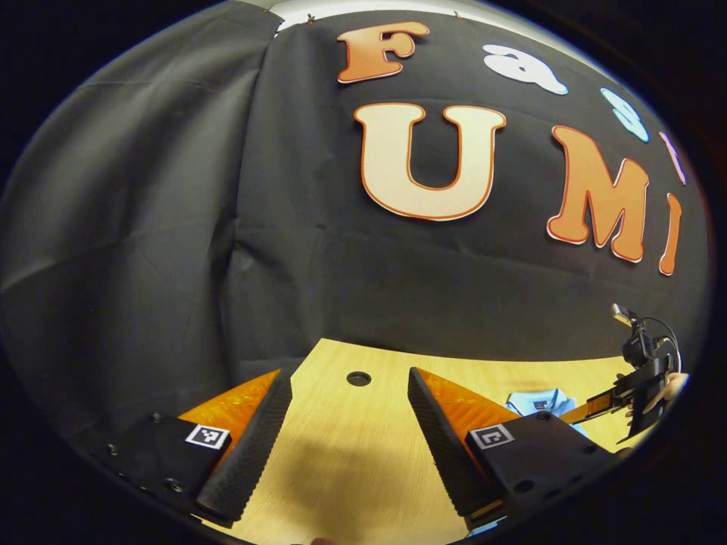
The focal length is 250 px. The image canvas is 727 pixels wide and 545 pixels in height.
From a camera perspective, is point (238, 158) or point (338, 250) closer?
point (238, 158)

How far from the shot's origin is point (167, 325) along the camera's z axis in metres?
0.37

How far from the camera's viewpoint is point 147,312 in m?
0.34

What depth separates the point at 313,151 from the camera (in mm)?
533

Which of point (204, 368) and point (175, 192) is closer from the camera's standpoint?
point (175, 192)

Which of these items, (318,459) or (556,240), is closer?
(318,459)

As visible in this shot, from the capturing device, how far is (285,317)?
0.61m

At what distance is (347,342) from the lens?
26.43 inches

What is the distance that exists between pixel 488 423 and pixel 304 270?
1.858ft

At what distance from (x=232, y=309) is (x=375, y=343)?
0.39 m

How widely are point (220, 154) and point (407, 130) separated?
1.379 ft

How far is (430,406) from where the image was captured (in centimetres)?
9.9

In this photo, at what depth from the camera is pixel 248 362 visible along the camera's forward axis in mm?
567

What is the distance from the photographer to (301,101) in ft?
1.54

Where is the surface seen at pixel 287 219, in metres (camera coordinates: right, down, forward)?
(-0.179, -0.145, 0.541)

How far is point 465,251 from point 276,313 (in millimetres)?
491

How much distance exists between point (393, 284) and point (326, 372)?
0.29 metres

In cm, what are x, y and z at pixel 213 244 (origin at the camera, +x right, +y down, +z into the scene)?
(-31.2, -6.8, 43.4)

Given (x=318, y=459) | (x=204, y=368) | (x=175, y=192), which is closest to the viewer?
(x=318, y=459)

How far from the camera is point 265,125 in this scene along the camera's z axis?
444mm

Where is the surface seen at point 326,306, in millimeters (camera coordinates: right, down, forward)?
(-103, 108, 656)

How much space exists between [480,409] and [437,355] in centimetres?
56.0

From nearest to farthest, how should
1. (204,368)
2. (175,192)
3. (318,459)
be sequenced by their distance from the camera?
1. (318,459)
2. (175,192)
3. (204,368)
